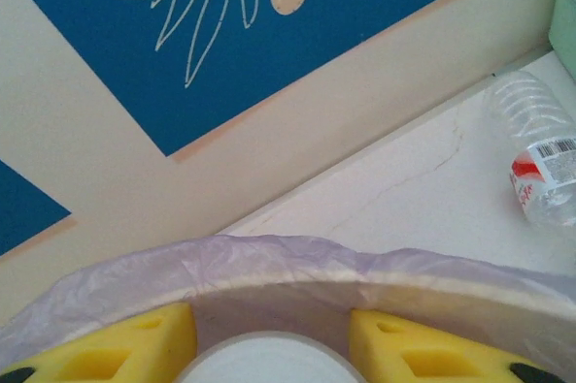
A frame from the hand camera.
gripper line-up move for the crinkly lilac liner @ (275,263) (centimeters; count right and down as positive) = (0.1, -2.1)
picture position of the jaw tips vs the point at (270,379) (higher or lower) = higher
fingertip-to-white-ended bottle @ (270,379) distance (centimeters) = 3.1
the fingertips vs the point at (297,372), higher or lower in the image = higher
